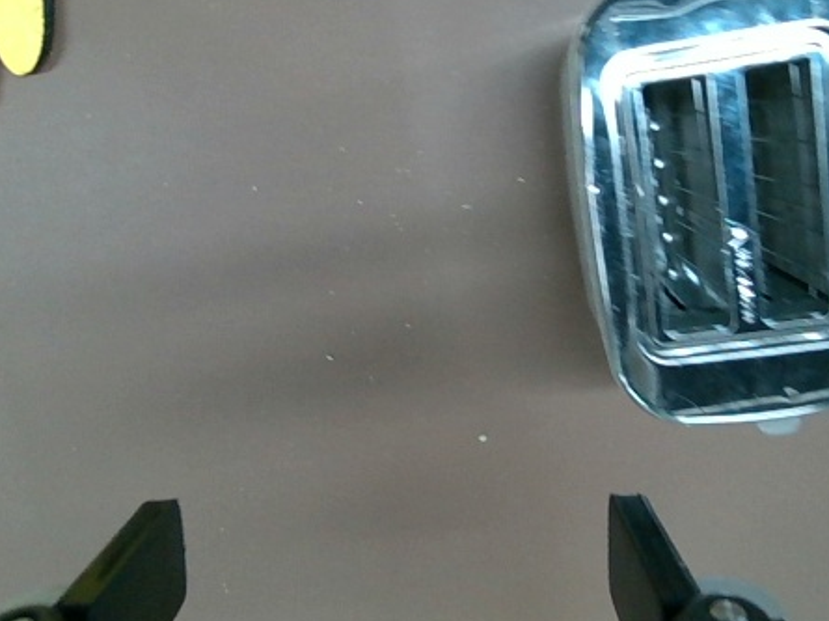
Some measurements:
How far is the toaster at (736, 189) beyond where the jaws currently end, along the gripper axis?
Around 9.0 in
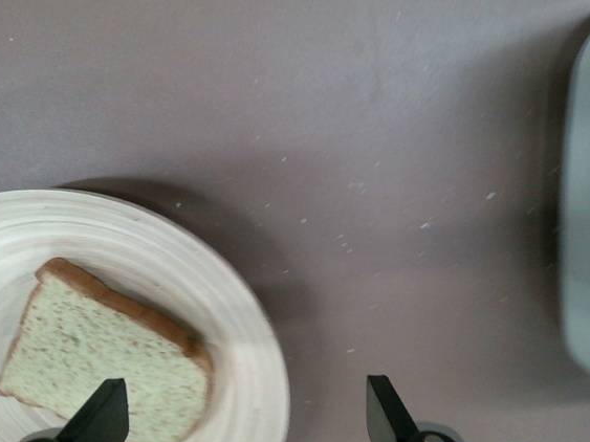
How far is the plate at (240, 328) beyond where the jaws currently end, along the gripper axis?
Around 4.0 in
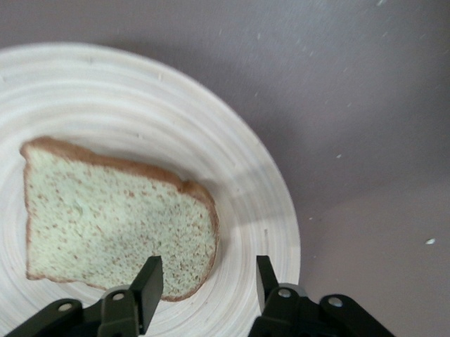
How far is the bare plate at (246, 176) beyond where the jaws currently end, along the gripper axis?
Around 0.8 in
